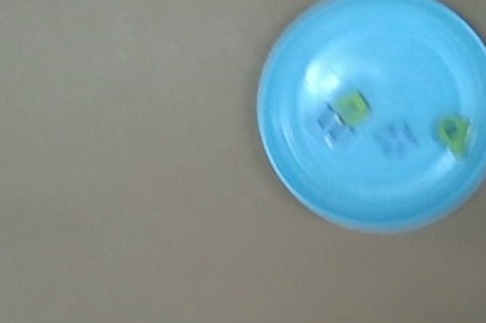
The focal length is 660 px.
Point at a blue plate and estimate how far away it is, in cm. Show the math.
Position in the image: (381, 97)
Edges: (293, 22), (468, 197)
Size in pixels = sqrt((468 - 293)^2 + (197 - 22)^2) = 247 px
True size: about 20.5 cm
Depth = focal length * true size / size in pixels = 660 * 20.5 / 247 = 54.8 cm
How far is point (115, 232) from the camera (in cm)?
62.3
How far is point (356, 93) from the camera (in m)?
0.562
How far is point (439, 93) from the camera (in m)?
0.551
